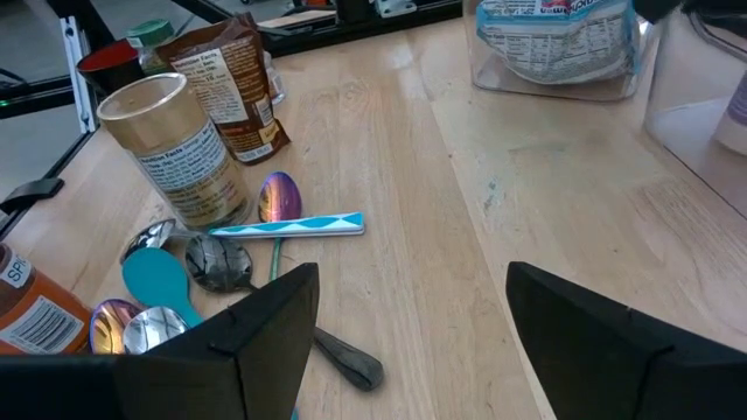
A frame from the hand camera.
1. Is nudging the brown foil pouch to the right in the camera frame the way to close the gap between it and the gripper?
Yes
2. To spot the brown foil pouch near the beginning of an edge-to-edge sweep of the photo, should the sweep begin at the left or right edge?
Left
